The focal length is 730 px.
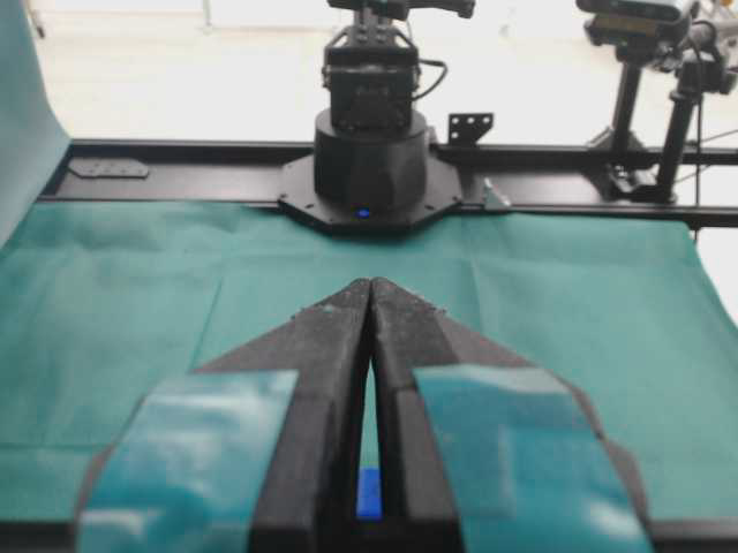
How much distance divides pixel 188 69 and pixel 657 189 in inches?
108.88

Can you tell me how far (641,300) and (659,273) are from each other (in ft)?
0.176

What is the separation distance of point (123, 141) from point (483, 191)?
0.470 metres

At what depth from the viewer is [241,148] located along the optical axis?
92.4 cm

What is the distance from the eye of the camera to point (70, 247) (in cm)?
73.0

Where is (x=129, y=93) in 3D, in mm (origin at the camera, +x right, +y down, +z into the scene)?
(-917, -722, 2966)

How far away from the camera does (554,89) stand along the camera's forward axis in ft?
9.727

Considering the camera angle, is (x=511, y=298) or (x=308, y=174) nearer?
(x=511, y=298)

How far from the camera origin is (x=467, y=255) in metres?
0.721

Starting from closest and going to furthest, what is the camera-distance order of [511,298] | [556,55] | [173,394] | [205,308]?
[173,394] → [205,308] → [511,298] → [556,55]

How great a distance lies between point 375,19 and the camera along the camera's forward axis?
751mm

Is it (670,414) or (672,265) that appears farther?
(672,265)

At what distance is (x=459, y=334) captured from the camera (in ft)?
0.298

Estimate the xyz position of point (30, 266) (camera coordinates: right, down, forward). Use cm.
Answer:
(-31.0, -0.5, 69.7)

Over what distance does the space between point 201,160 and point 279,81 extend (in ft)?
7.546

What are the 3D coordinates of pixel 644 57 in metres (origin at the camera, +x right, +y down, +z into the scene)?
(0.274, -0.206, 0.698)

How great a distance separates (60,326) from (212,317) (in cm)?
51.1

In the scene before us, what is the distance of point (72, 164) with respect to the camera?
908 millimetres

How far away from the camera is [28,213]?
0.777m

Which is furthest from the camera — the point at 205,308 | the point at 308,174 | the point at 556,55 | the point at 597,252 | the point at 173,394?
the point at 556,55

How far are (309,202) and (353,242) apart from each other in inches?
2.82

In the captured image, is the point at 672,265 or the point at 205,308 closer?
the point at 205,308

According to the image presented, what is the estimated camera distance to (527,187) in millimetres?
861
